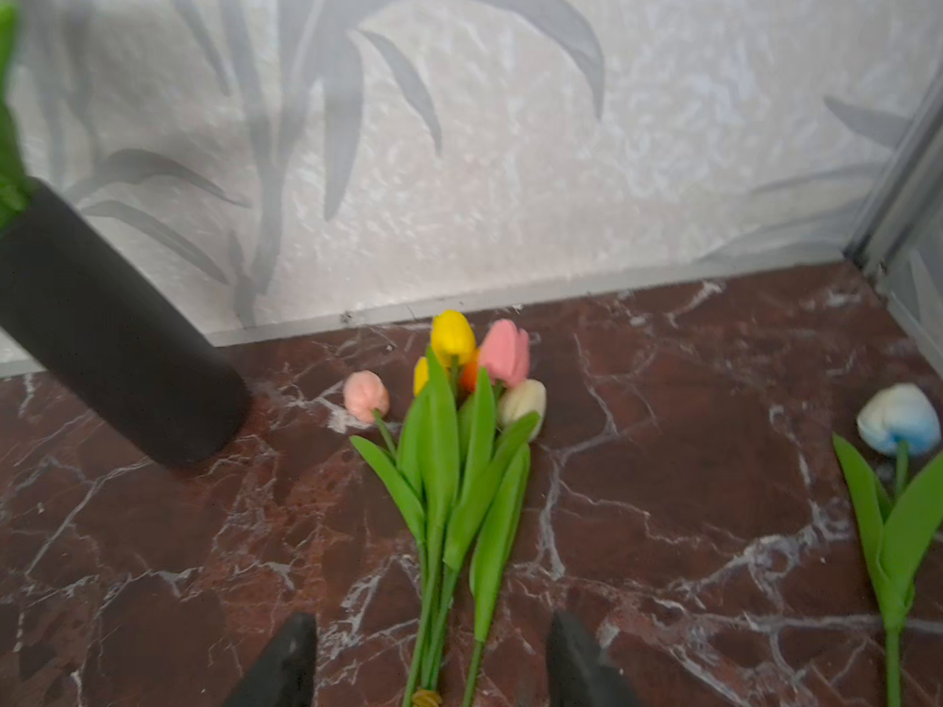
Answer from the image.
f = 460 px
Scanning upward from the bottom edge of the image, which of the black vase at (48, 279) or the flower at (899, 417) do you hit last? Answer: the black vase
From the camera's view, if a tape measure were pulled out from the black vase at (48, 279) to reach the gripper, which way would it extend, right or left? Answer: right
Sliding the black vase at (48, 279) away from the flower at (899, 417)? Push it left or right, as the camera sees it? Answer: left
